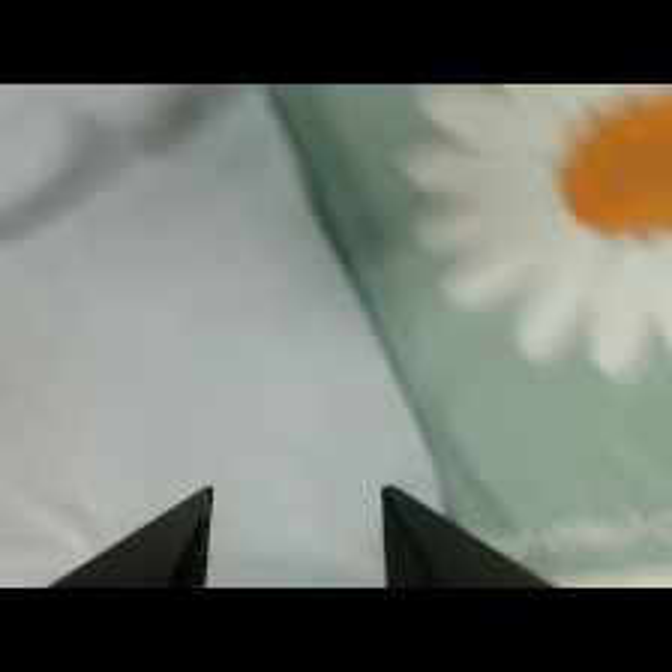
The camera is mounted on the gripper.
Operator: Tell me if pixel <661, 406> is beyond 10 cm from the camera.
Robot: yes
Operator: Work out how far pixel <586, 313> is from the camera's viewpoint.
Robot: 19.9 cm
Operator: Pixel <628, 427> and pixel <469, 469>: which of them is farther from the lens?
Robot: pixel <469, 469>
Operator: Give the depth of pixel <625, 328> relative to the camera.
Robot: 19.6 cm
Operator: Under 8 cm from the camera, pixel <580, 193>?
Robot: no
